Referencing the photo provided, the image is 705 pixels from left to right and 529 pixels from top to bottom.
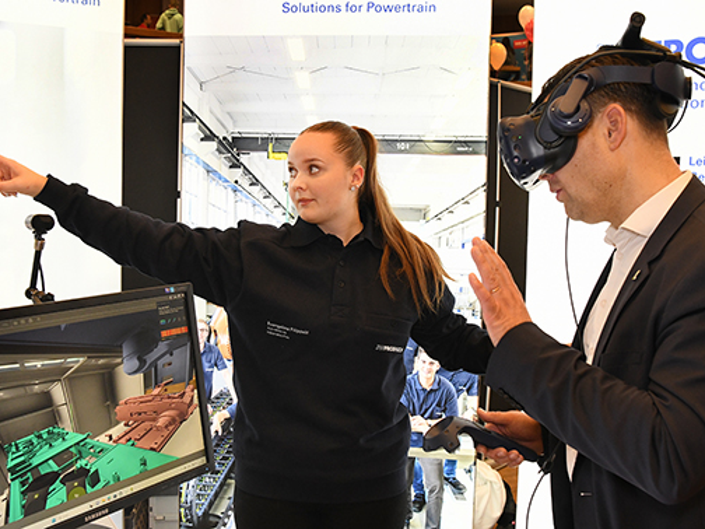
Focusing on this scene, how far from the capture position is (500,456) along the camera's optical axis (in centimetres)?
125

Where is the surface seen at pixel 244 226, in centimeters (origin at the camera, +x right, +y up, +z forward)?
(-29, 10, 163)

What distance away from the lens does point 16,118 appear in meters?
2.29

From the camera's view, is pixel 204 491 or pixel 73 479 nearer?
pixel 73 479

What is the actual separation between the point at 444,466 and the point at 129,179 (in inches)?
83.4

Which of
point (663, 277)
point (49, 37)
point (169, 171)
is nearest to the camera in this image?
point (663, 277)

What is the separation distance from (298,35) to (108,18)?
0.80 meters

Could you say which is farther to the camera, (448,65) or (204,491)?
(204,491)

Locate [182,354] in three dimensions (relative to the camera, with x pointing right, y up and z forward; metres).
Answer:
(-0.35, -0.18, 1.23)

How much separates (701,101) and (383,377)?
5.94 ft

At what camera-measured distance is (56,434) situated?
996 millimetres

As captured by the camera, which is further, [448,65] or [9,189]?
[448,65]

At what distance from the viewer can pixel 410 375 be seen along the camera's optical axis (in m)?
3.12

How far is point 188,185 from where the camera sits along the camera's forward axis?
290 cm

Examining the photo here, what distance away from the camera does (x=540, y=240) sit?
268cm

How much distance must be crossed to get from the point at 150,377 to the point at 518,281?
2376 millimetres

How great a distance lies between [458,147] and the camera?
2.89 m

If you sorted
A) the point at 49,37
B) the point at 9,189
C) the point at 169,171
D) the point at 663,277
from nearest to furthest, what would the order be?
the point at 663,277 → the point at 9,189 → the point at 49,37 → the point at 169,171

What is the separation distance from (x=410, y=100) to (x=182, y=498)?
2.28 metres

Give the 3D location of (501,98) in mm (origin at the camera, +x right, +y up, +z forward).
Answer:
(731, 816, 3070)

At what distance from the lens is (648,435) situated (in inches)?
31.9

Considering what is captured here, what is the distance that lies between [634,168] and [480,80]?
187 cm

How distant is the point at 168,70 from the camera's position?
9.35ft
